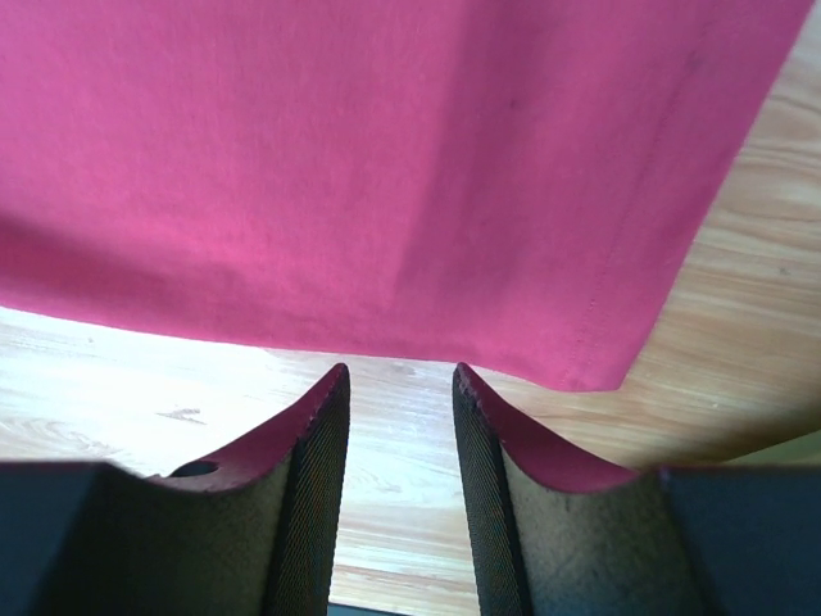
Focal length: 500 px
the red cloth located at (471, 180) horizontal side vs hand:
right
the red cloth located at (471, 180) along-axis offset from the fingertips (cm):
4.2
